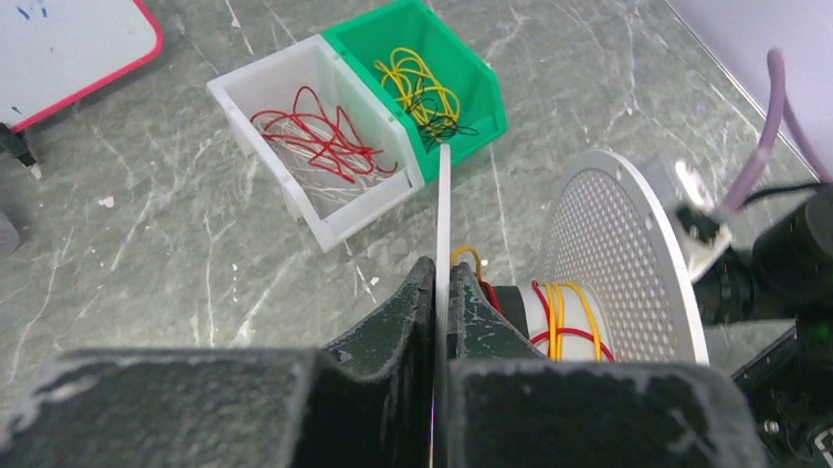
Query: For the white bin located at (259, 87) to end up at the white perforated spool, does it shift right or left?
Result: Right
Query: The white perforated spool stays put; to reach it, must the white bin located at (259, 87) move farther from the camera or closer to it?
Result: Closer
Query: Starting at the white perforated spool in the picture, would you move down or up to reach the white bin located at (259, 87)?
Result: Up
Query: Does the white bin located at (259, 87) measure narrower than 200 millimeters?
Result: Yes
